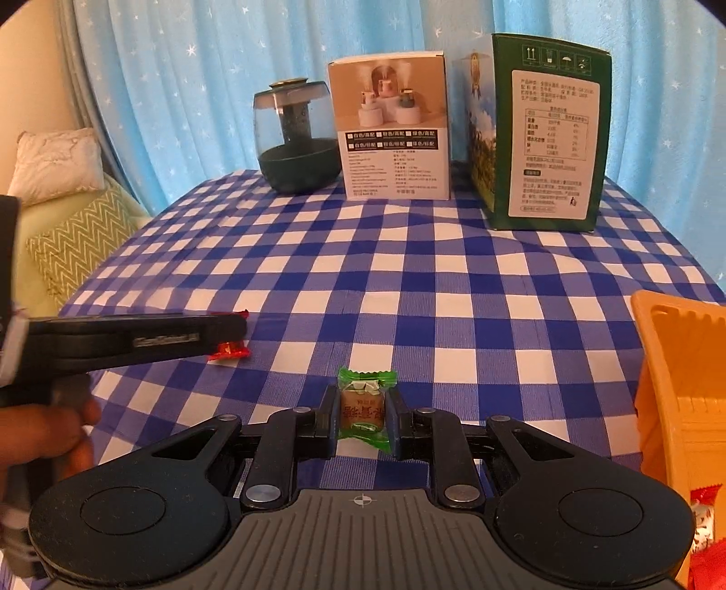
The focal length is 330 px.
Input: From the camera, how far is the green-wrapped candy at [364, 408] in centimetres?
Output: 13 cm.
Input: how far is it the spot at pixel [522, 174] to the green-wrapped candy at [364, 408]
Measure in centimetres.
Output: 28 cm.
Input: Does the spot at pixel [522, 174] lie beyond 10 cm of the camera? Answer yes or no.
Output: Yes.
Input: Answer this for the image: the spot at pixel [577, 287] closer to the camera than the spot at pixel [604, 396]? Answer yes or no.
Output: No.
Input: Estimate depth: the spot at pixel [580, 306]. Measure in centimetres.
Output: 23 cm.
